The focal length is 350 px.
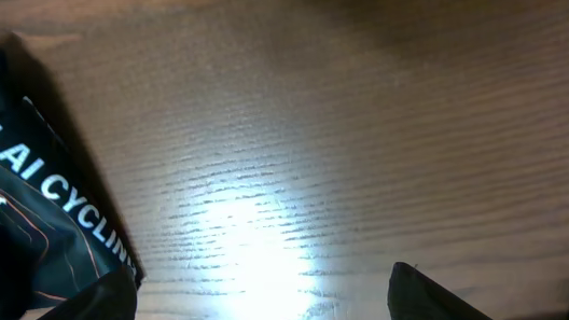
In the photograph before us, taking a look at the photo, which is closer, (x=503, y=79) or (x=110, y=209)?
(x=503, y=79)

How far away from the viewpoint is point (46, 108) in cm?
19.0

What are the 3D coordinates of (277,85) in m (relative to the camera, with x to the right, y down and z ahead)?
(-0.004, -0.038, 0.182)

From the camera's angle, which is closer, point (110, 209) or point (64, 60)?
point (64, 60)

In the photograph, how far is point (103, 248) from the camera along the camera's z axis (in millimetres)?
195

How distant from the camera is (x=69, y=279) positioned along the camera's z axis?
0.201 metres

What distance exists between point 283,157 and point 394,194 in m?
0.064

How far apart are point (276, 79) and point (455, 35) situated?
0.088 m

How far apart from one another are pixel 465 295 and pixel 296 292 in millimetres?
99

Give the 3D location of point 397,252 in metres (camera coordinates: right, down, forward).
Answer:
(0.065, 0.053, 0.205)

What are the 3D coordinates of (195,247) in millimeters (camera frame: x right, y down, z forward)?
(-55, 54, 211)

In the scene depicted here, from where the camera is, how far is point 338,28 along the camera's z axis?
173 mm

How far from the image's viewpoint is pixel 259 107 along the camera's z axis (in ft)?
0.608

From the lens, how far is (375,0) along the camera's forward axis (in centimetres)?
16.9

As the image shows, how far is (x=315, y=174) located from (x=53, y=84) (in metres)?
0.154

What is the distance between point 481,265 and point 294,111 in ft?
0.453

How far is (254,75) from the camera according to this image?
181 millimetres

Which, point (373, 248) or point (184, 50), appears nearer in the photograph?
point (184, 50)

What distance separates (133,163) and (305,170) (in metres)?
0.099

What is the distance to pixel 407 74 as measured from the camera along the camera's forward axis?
0.178 metres

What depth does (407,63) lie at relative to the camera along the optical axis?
177 millimetres
